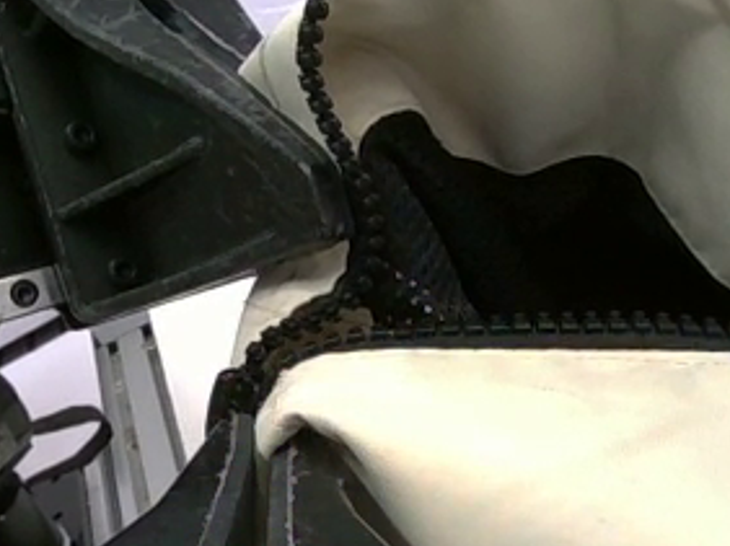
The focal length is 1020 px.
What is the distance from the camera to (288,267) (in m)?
0.170

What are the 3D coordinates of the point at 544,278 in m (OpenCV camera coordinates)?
(0.034, 0.001, 0.194)

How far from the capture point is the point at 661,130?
18.2cm

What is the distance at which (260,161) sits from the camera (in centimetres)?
16.6

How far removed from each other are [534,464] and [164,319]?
2.101ft

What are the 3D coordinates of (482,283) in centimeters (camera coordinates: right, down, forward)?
(2.1, 0.2, 18.3)

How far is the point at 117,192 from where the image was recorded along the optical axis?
202mm

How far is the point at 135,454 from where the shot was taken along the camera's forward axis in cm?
61.6

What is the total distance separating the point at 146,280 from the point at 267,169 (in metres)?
0.052

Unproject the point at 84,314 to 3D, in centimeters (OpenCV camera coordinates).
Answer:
(-5.8, 0.9, 20.5)

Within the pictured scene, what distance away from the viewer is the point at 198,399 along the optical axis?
0.622 meters

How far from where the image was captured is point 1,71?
208mm

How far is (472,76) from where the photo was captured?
17.8 cm

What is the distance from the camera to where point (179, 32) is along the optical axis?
0.631 feet

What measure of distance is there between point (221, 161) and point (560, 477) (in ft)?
0.272

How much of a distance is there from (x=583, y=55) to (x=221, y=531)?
0.357ft

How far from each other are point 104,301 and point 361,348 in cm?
8.3
